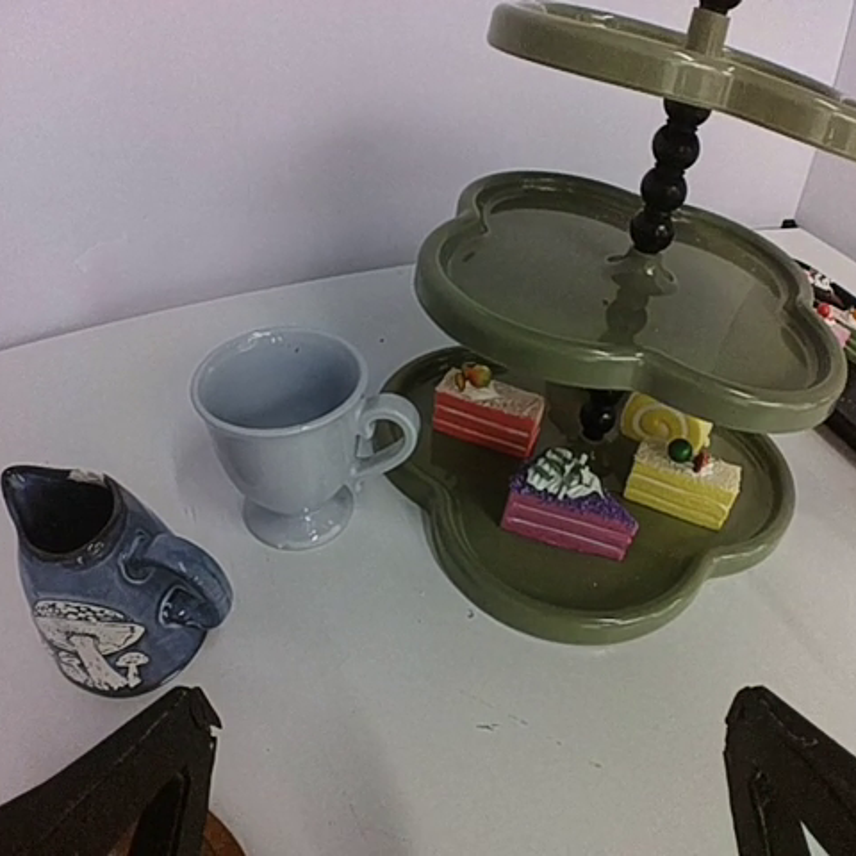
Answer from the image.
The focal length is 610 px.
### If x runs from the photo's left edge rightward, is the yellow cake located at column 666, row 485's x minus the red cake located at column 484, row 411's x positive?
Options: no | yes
yes

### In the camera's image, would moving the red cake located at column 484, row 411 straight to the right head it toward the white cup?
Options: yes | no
no

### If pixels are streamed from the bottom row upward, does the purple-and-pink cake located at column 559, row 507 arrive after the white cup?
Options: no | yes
no

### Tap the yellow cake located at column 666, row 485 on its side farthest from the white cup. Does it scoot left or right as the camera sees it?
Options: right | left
left

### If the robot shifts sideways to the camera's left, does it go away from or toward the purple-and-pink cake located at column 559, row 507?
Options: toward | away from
away from

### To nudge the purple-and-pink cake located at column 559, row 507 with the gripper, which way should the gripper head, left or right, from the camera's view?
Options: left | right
right

